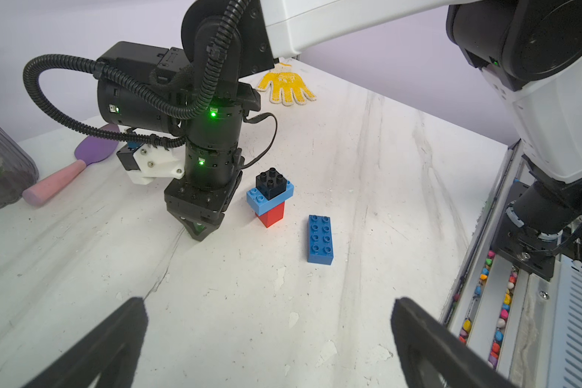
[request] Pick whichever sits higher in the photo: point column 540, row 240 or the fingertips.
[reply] point column 540, row 240
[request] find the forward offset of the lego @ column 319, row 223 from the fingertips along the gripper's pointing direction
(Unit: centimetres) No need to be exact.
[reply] about 24 centimetres
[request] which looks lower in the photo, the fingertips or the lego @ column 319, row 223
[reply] the fingertips
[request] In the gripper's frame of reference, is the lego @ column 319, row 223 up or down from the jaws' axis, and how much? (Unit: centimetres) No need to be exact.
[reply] 15 centimetres down
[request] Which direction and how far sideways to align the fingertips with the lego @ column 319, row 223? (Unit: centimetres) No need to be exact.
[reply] 7 centimetres to the right
